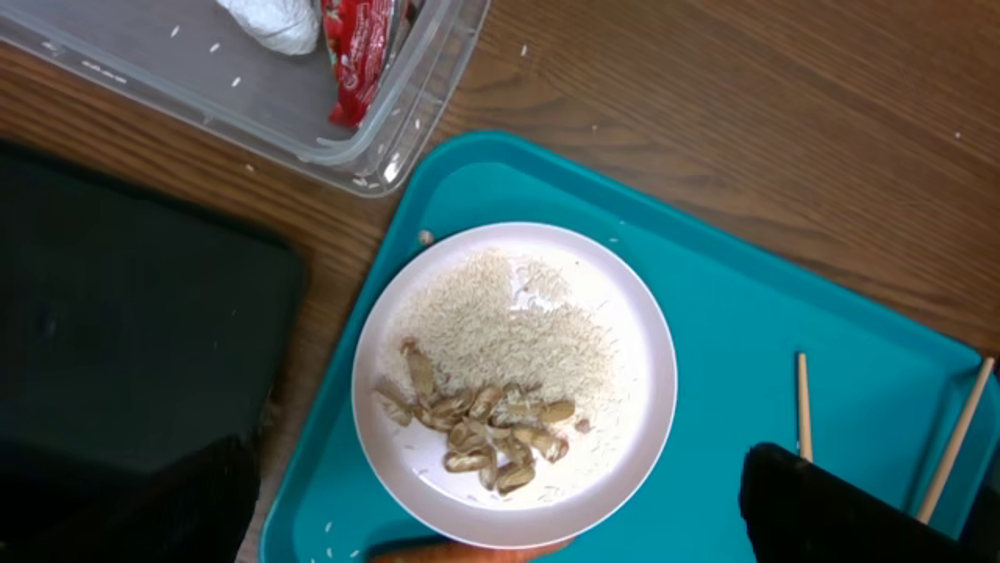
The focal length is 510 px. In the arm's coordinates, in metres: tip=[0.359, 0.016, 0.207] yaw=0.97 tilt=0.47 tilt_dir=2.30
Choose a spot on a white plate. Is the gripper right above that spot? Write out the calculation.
White plate: pixel (477, 521)
Spot straight below the gripper: (456, 340)
Gap right in the picture ≈ 0.013 m
Gap up in the picture ≈ -0.105 m
Picture right, in the arm's axes = (cos(yaw), sin(yaw)) = (cos(0.97), sin(0.97)) = (0.565, 0.825)
Picture up, in the arm's axes = (-sin(yaw), cos(yaw)) = (-0.825, 0.565)
Move = gap right * picture right + gap up * picture up = 0.013 * (0.565, 0.825) + (-0.105) * (-0.825, 0.565) = (0.094, -0.049) m
Target = tip + move = (0.359, 0.016) + (0.094, -0.049) = (0.453, -0.033) m
Length of the move = sqrt(0.094^2 + (-0.049)^2) = 0.106 m
Lined up (within 0.02 m)? 0.106 >= 0.02, so no
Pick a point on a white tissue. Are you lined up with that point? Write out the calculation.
White tissue: pixel (278, 22)
Spot straight below the gripper: (456, 340)
Gap right in the picture ≈ -0.093 m
Gap up in the picture ≈ 0.162 m
Picture right, in the arm's axes = (cos(yaw), sin(yaw)) = (cos(0.97), sin(0.97)) = (0.565, 0.825)
Picture up, in the arm's axes = (-sin(yaw), cos(yaw)) = (-0.825, 0.565)
Move = gap right * picture right + gap up * picture up = -0.093 * (0.565, 0.825) + 0.162 * (-0.825, 0.565) = (-0.186, 0.015) m
Target = tip + move = (0.359, 0.016) + (-0.186, 0.015) = (0.173, 0.031) m
Length of the move = sqrt((-0.186)^2 + 0.015^2) = 0.187 m
Lined up (within 0.02 m)? 0.187 >= 0.02, so no
